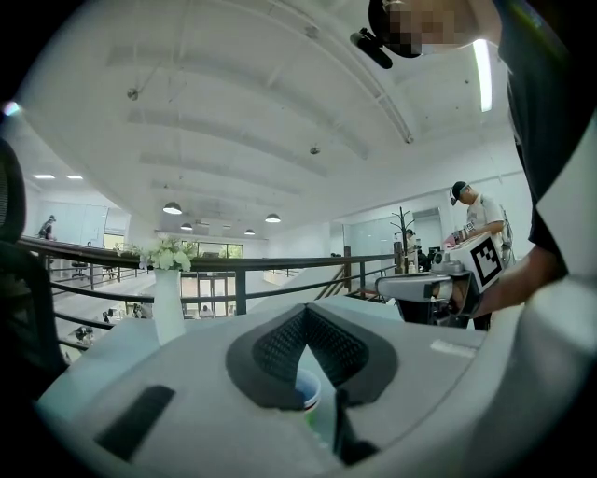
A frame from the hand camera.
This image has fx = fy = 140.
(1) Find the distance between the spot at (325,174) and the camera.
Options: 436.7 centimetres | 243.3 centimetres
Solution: 436.7 centimetres
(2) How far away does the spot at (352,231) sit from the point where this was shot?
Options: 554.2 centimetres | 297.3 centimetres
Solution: 554.2 centimetres
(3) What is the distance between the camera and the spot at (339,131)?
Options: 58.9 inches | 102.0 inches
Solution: 102.0 inches
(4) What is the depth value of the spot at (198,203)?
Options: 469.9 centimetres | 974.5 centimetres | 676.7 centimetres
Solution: 469.9 centimetres
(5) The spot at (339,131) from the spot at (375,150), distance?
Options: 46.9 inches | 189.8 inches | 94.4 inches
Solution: 46.9 inches
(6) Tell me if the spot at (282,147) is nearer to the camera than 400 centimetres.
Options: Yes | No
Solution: Yes
